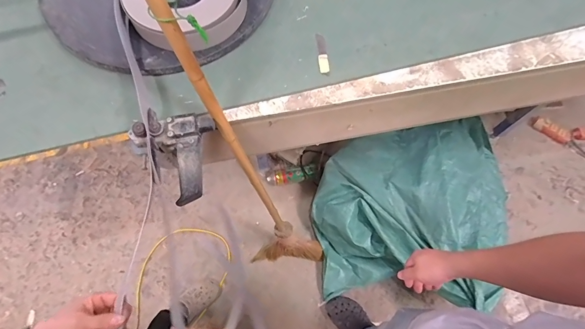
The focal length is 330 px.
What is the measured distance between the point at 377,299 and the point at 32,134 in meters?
1.17

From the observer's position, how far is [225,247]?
1.25 metres

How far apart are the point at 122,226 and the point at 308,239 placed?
74.5 centimetres

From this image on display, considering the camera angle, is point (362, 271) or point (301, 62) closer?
point (301, 62)

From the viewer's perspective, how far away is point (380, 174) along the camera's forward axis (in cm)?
118.2

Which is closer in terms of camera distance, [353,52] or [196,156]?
[196,156]

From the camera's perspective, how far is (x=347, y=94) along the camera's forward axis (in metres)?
0.64

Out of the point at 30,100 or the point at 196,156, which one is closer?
the point at 196,156

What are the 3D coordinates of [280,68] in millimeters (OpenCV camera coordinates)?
(-23, -196, 663)

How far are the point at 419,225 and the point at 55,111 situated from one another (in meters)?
1.03

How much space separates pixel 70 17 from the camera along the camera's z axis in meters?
0.65

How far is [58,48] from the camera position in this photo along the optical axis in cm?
66.3

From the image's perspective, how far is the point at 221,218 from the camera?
1.36 metres

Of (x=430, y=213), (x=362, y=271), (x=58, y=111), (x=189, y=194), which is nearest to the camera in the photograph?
(x=189, y=194)

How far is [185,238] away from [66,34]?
0.83 metres

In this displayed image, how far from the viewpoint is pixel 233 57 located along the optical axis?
2.149 feet

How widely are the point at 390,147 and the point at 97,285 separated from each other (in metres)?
1.21

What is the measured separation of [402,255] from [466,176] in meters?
0.35

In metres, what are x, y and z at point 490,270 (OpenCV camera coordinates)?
(0.288, 0.154, 0.473)

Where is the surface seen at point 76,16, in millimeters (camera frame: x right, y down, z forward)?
(-433, -297, 654)

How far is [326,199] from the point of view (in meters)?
1.23

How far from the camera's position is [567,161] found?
1.42 meters

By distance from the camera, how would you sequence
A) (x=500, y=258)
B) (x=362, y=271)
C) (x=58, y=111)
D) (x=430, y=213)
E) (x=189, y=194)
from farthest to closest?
(x=362, y=271) → (x=430, y=213) → (x=58, y=111) → (x=189, y=194) → (x=500, y=258)
